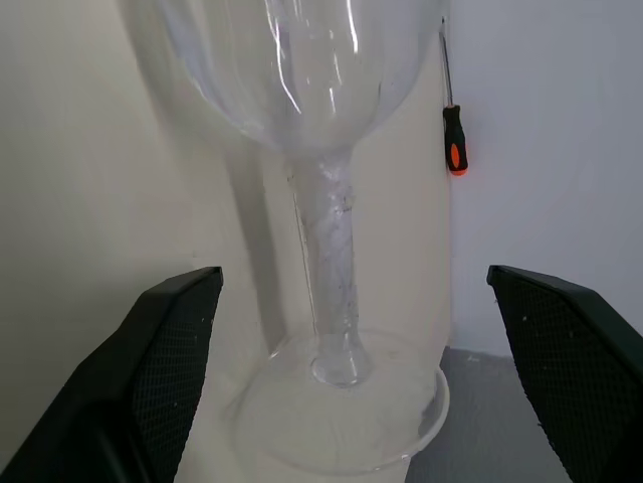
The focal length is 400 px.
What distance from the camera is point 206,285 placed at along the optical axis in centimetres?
9.1

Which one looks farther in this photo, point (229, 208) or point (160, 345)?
point (229, 208)

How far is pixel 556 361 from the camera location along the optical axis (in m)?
0.076

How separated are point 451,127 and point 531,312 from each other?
51.3cm

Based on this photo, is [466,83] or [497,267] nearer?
[497,267]

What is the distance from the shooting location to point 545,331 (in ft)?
0.260

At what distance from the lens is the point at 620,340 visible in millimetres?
64

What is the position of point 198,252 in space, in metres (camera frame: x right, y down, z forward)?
(-0.040, 0.003, 0.131)

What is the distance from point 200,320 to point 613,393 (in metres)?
0.077

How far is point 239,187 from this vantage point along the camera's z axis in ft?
0.476

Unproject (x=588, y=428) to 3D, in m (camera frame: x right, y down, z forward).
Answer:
(0.046, 0.031, 0.067)

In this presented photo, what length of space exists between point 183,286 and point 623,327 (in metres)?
0.079

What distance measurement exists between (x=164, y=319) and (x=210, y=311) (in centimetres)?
2.7

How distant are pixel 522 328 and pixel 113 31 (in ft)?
0.407

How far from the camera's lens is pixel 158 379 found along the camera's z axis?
6.4cm

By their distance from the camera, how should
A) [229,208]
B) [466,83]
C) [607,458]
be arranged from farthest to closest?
[466,83]
[229,208]
[607,458]

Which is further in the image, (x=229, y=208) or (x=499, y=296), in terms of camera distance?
(x=229, y=208)

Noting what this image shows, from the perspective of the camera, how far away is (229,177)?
139mm

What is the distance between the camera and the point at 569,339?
0.237ft

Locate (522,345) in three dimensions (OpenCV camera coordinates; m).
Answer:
(0.045, 0.023, 0.088)

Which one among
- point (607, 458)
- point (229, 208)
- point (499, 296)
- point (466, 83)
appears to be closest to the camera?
point (607, 458)

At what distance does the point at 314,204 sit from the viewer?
0.118 m
